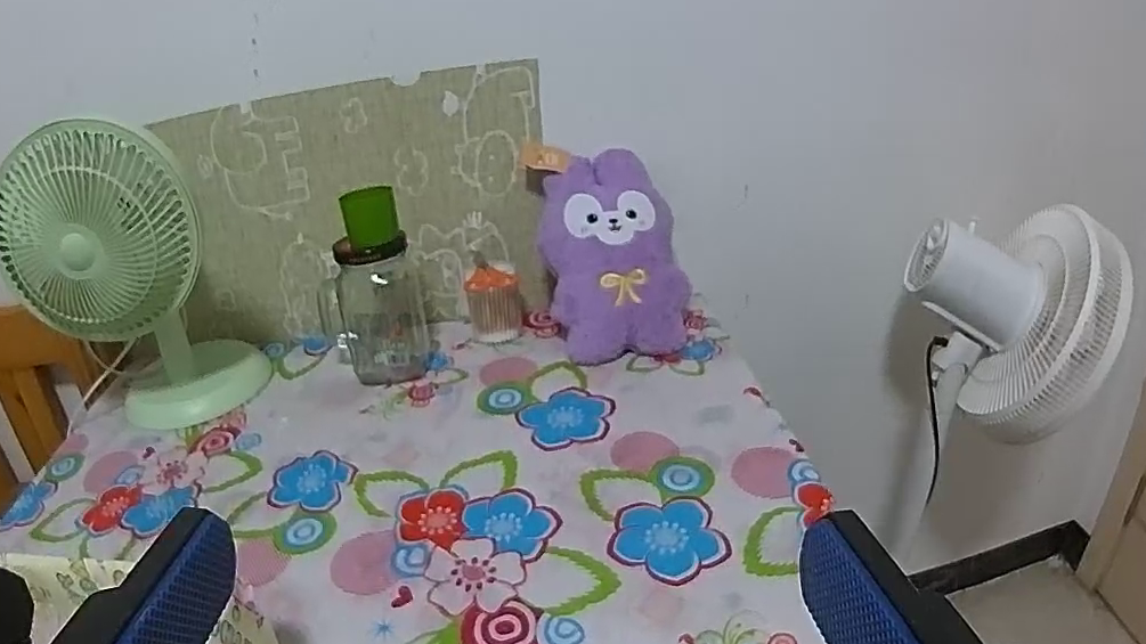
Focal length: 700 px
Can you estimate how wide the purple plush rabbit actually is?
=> Around 121 millimeters
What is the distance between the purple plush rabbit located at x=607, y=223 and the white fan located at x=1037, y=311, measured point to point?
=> Around 495 millimeters
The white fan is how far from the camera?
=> Around 617 millimeters
